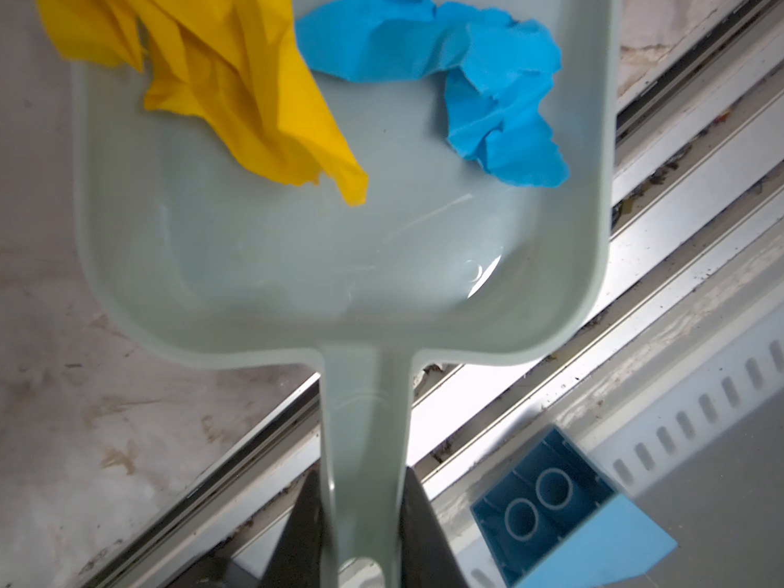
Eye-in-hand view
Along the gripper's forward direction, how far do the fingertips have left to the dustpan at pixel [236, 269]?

About 32 mm

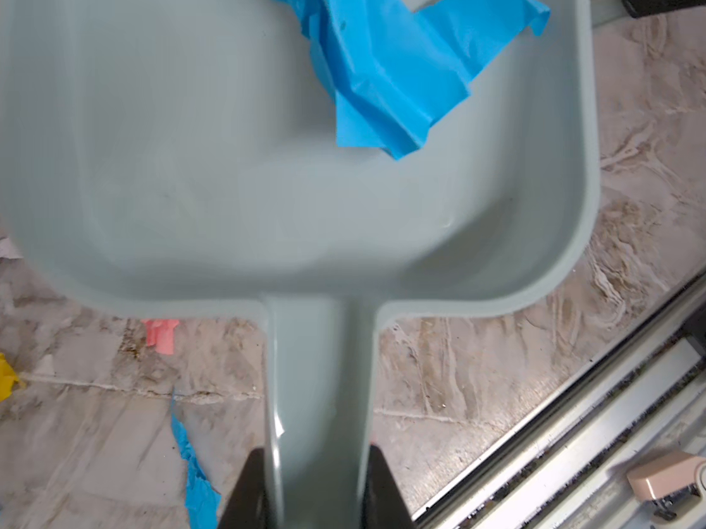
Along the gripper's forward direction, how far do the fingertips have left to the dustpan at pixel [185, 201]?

About 35 mm

